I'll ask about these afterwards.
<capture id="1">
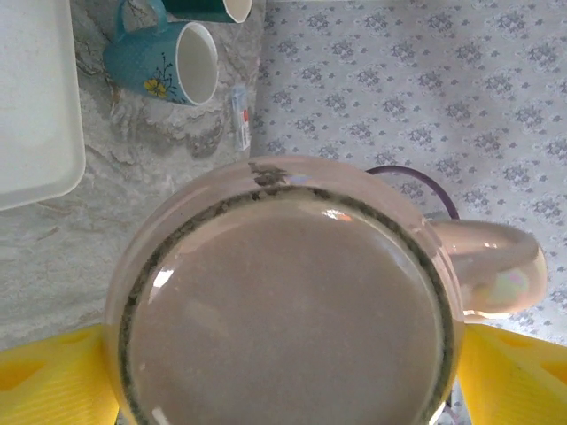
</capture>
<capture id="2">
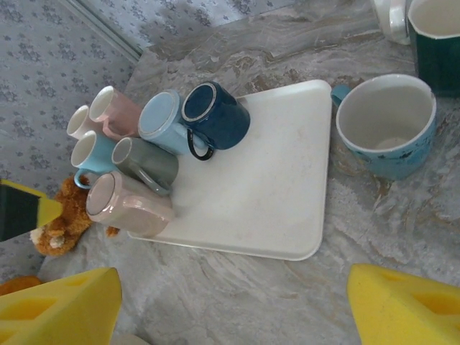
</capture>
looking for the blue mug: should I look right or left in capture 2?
right
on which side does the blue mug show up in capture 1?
left
